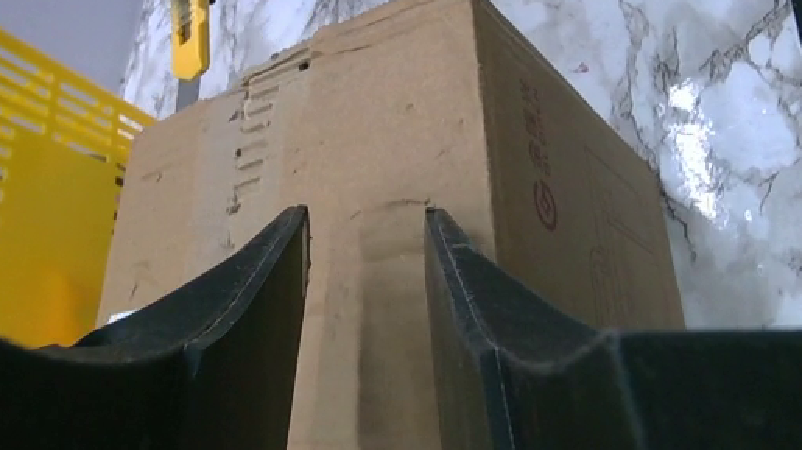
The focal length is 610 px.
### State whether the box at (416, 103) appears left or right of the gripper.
Right

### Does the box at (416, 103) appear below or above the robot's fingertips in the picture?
Above

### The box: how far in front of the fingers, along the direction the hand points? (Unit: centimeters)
3.9 centimetres

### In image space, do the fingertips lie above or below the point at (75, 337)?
Above

